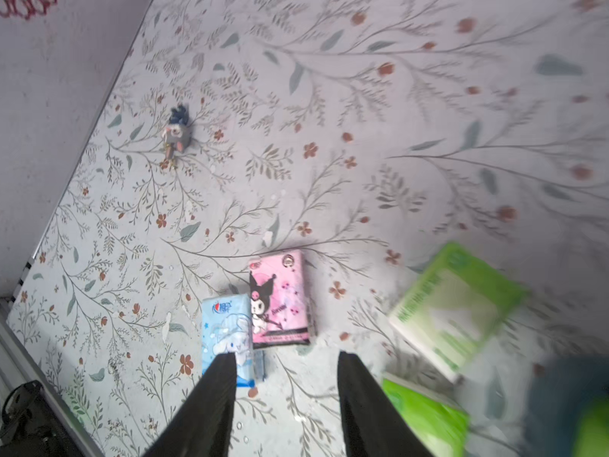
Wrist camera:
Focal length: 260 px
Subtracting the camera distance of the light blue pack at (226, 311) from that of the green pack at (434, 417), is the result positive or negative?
negative
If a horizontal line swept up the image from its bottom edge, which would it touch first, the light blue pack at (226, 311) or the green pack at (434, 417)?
the green pack
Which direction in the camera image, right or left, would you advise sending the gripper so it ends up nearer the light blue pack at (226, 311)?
left
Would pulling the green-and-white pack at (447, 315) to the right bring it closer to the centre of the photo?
no
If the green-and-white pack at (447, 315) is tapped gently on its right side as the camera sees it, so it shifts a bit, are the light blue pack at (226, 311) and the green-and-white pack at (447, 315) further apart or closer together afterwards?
closer together
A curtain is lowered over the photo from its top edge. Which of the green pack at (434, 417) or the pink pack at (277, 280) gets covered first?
the pink pack
